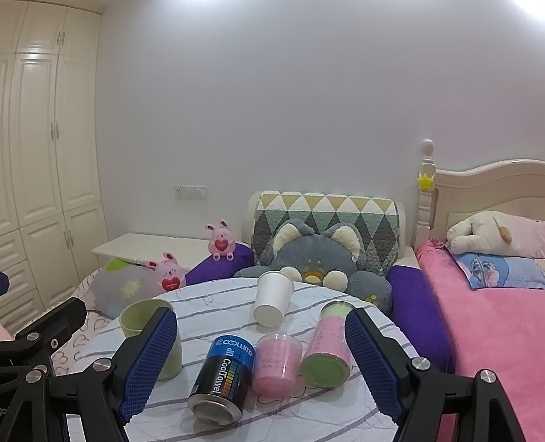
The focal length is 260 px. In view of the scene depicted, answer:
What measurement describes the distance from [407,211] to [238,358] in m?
1.163

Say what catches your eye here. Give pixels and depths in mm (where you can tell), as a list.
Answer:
- grey plush cat (316, 257): 1013 mm
- pink translucent plastic cup (277, 363): 288 mm
- pink blanket (521, 327)
- white paper cup (272, 299): 437 mm
- diamond-patterned cushion (326, 215): 1163 mm

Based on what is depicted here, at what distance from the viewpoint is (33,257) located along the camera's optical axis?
4.093 feet

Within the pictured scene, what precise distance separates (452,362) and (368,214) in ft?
2.415

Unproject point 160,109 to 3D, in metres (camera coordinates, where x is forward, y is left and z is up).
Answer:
(1.460, 0.696, 0.721)

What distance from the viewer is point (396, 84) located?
1031mm

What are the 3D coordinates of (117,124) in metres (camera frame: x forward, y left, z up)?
(1.598, 1.118, 0.736)

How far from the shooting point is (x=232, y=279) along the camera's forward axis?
0.606m

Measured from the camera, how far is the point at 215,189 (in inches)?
58.69

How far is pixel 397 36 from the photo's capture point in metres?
0.949

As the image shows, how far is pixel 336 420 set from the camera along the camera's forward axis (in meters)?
0.241

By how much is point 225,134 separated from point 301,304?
3.704ft

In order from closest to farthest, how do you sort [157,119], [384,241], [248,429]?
[248,429]
[384,241]
[157,119]

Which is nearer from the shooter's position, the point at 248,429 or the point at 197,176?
the point at 248,429

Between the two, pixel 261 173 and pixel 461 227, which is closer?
pixel 461 227

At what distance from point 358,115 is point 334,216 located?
502 mm

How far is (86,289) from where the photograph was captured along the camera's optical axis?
1.261 m

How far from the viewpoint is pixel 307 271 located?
3.292 feet
